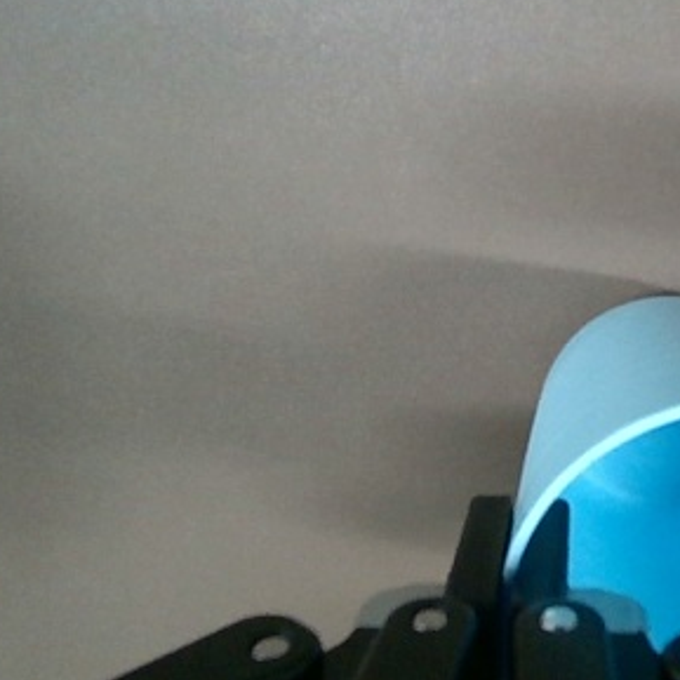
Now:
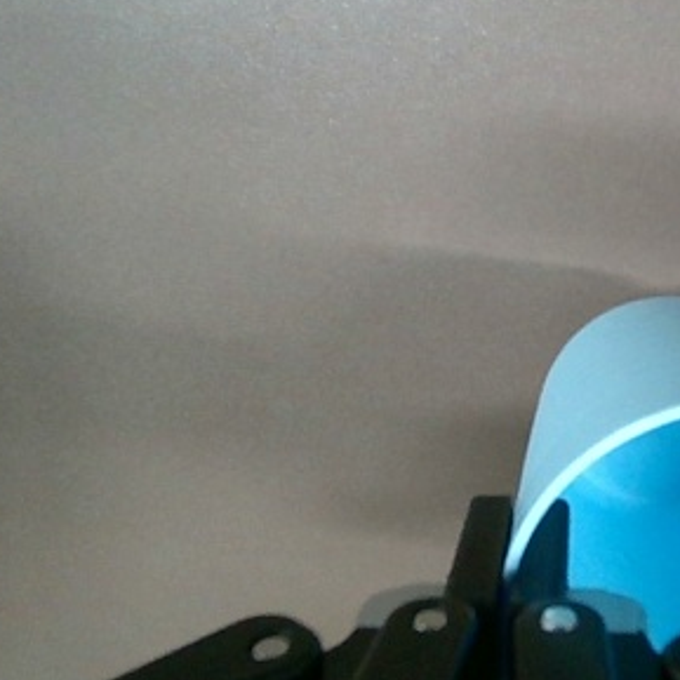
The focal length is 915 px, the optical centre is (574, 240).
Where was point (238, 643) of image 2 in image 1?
on the gripper
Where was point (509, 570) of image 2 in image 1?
on the gripper
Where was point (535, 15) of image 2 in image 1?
out of view
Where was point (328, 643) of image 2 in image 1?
on the gripper
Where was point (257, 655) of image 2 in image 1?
on the gripper
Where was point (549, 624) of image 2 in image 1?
on the gripper
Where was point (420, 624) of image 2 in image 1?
on the gripper
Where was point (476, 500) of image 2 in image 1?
on the gripper
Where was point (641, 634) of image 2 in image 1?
on the gripper
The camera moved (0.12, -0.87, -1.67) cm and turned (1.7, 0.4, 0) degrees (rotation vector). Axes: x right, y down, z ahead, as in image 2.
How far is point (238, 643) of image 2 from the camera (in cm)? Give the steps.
Match in image 1: it moves with the camera, so can't triangulate
Depth ≈ 11.0 cm
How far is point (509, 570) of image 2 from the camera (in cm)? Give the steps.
Match in image 1: it moves with the camera, so can't triangulate
Depth ≈ 13.5 cm
